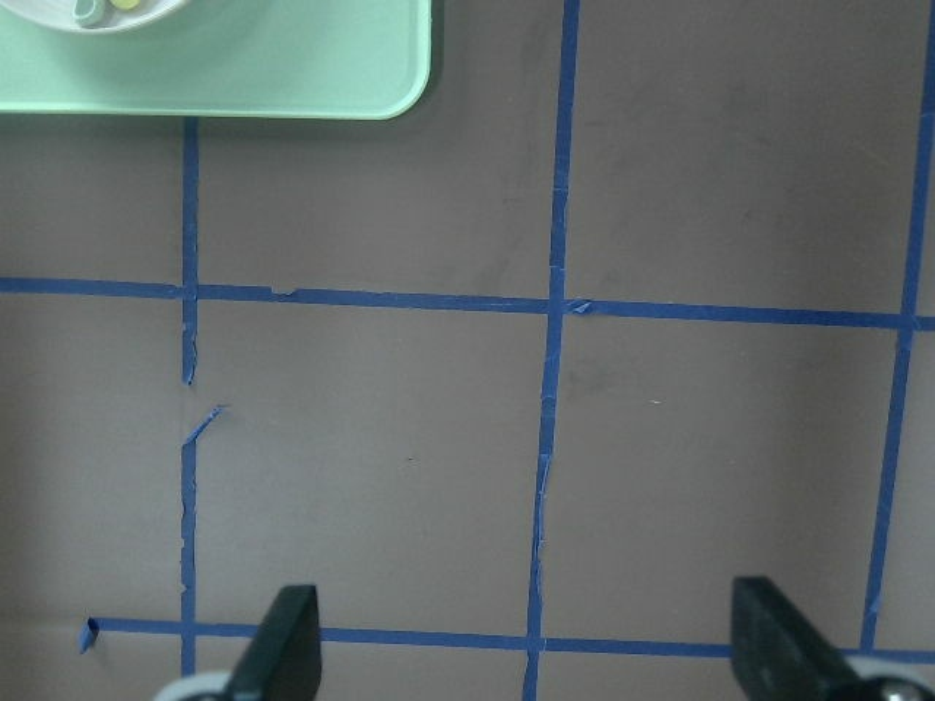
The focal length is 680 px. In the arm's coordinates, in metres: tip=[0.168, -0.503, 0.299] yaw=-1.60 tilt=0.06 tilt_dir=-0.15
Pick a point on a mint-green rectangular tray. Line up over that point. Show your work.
Mint-green rectangular tray: pixel (323, 59)
Going straight down, the gripper lands at: (489, 419)
Error right in the picture ≈ -0.102 m
Error up in the picture ≈ 0.235 m
Picture right, in the arm's axes = (cos(yaw), sin(yaw)) = (cos(-1.60), sin(-1.60)) = (-0.029, -1.000)
Picture up, in the arm's axes = (-sin(yaw), cos(yaw)) = (1.000, -0.029)
Move = error right * picture right + error up * picture up = -0.102 * (-0.029, -1.000) + 0.235 * (1.000, -0.029) = (0.238, 0.095) m
Goal = tip + move = (0.168, -0.503) + (0.238, 0.095) = (0.406, -0.408) m
Distance to move = sqrt(0.238^2 + 0.095^2) = 0.256 m
Lined up before moving (within 0.02 m)? 0.256 >= 0.02, so no
